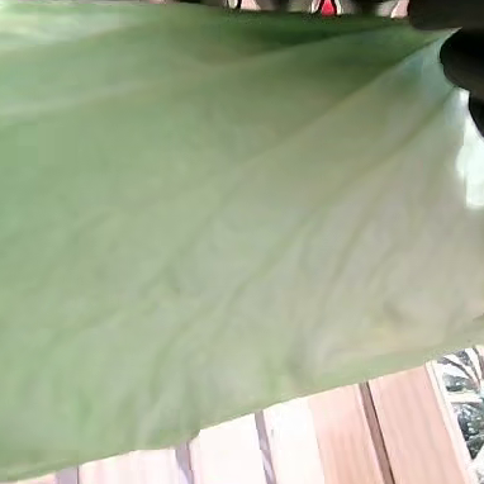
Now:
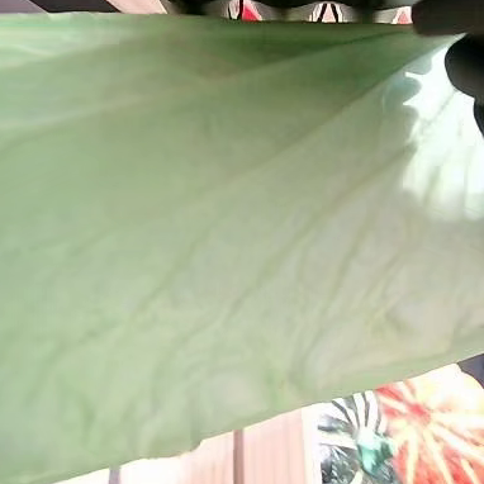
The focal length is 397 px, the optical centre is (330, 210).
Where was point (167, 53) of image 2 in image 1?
moved
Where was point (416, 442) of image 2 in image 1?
out of view
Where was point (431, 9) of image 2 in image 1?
on the gripper
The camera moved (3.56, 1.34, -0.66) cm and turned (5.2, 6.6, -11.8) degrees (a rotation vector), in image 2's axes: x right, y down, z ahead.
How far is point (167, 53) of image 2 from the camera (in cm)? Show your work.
Same point in image 1: it moved, so can't triangulate
Depth ≈ 9.7 cm
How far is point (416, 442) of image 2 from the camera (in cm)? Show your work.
Same point in image 1: out of view, so can't triangulate
Depth ≈ 54.4 cm
